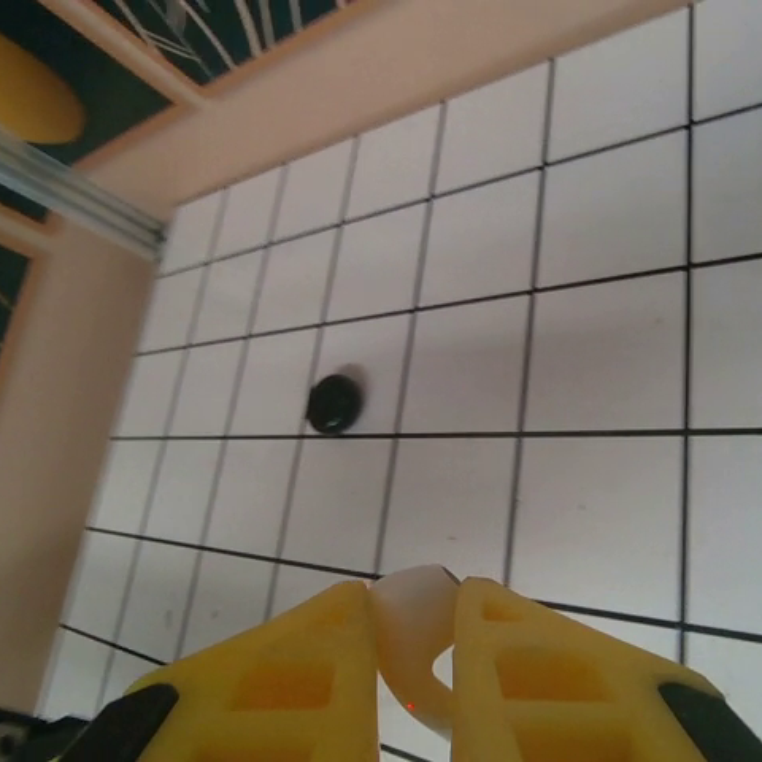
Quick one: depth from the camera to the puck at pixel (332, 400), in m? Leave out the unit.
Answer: 0.490
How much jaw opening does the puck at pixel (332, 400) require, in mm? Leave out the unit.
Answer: 50
